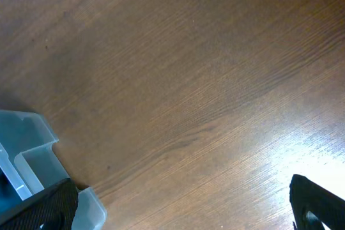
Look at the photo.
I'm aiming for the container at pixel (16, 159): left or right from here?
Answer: left
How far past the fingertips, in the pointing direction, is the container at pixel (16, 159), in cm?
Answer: 14.4 cm
